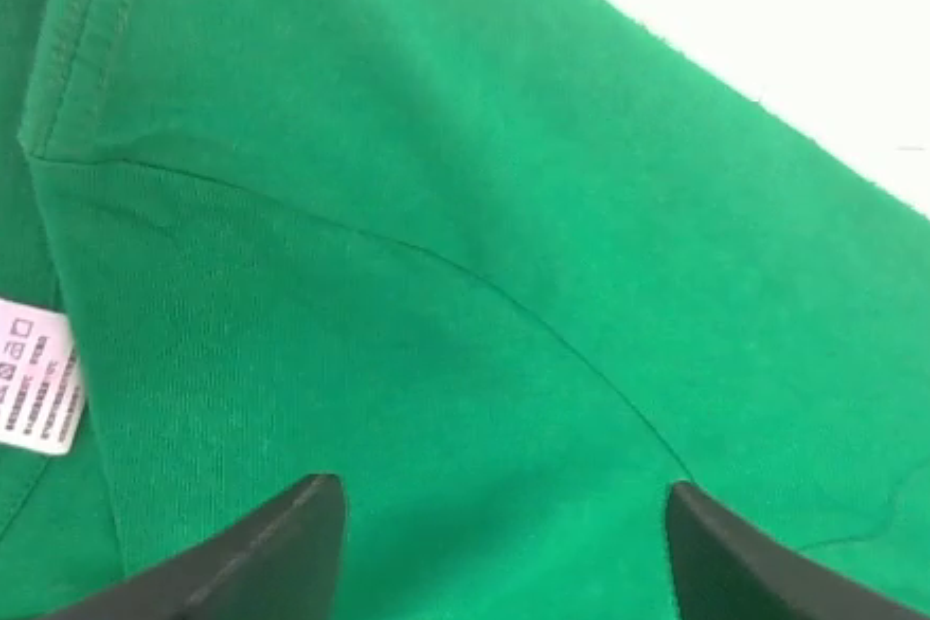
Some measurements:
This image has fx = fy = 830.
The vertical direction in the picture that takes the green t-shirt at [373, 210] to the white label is down.
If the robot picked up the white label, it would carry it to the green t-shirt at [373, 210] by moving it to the right in the frame.
